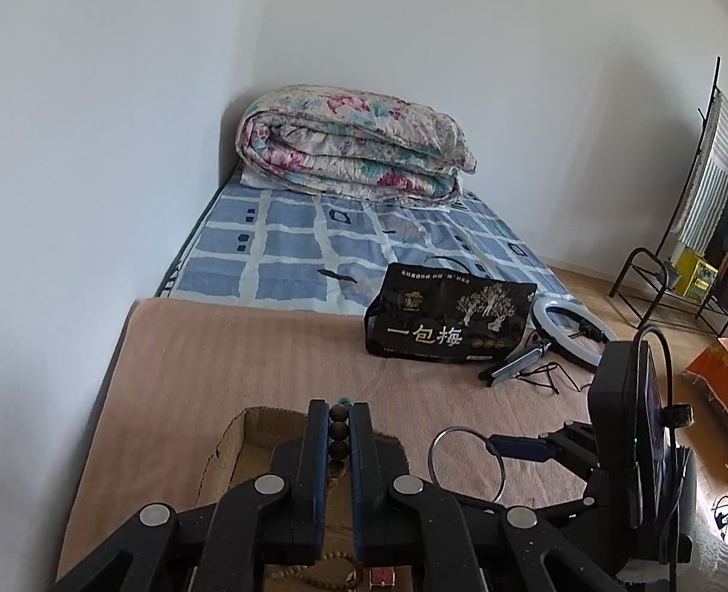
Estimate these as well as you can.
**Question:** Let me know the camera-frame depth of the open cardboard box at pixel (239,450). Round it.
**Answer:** ~34 centimeters

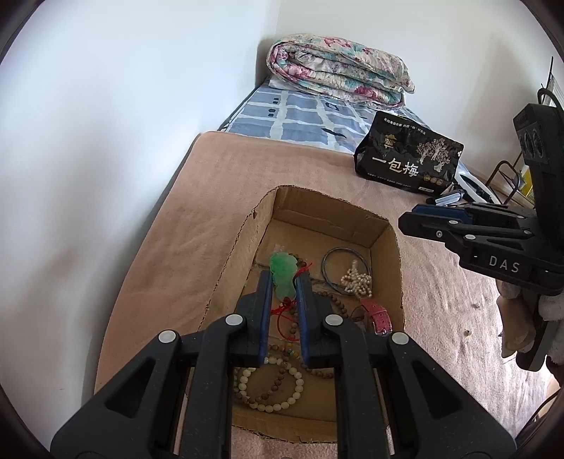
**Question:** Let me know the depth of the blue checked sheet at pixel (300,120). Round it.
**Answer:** ~63 centimeters

